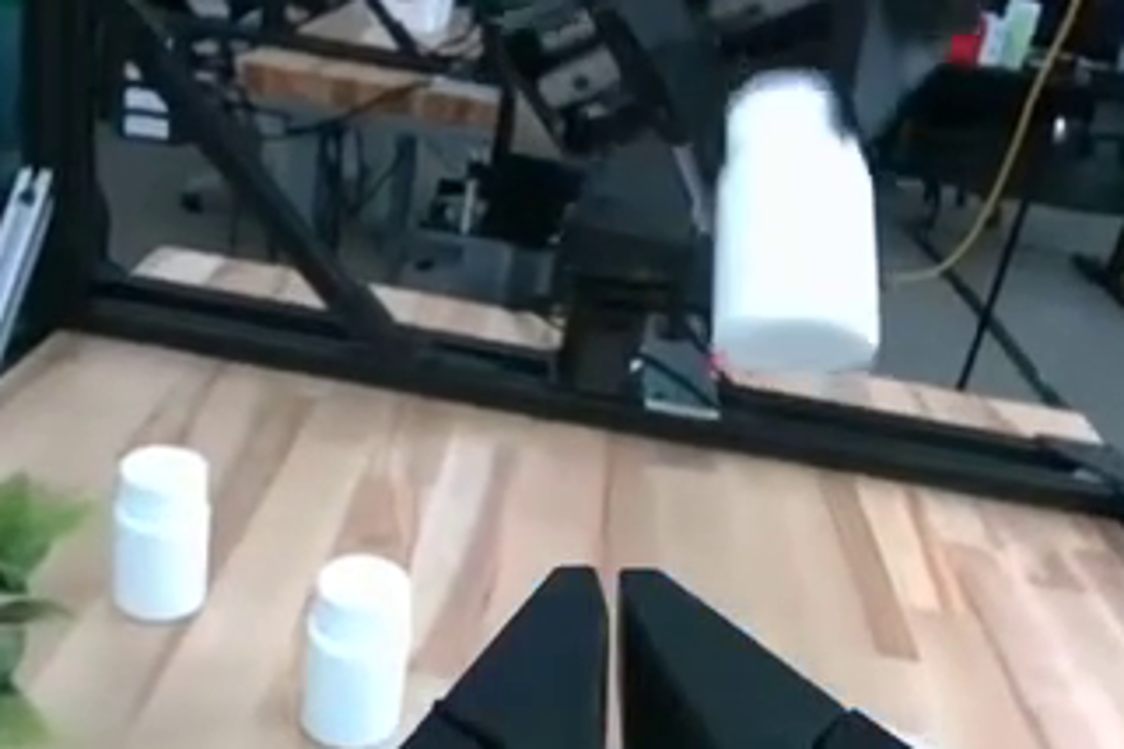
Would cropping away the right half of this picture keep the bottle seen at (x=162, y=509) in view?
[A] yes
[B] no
A
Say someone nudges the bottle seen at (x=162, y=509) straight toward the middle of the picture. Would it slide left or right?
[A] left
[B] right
B
